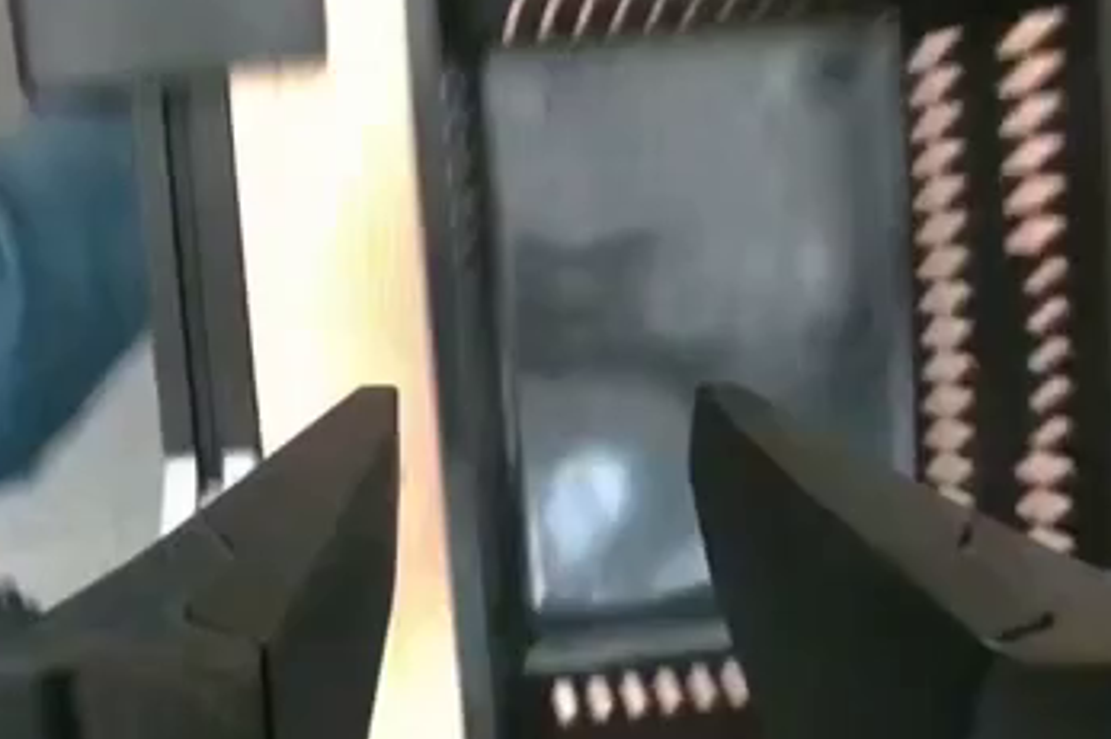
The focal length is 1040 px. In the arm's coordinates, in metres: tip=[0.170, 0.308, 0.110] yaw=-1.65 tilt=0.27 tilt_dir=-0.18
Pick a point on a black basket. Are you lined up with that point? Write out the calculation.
Black basket: pixel (776, 100)
Going straight down, the gripper lands at: (482, 287)
Gap right in the picture ≈ 0.061 m
Gap up in the picture ≈ 0.039 m
Picture right, in the arm's axes = (cos(yaw), sin(yaw)) = (cos(-1.65), sin(-1.65)) = (-0.079, -0.997)
Picture up, in the arm's axes = (-sin(yaw), cos(yaw)) = (0.997, -0.079)
Move = gap right × picture right + gap up × picture up = 0.061 × (-0.079, -0.997) + 0.039 × (0.997, -0.079) = (0.034, -0.064) m
New position = tip + move = (0.170, 0.308) + (0.034, -0.064) = (0.204, 0.244) m
Distance to move = √(0.034² + (-0.064)²) = 0.072 m
Lined up (within 0.02 m)? 0.072 ≥ 0.02, so no
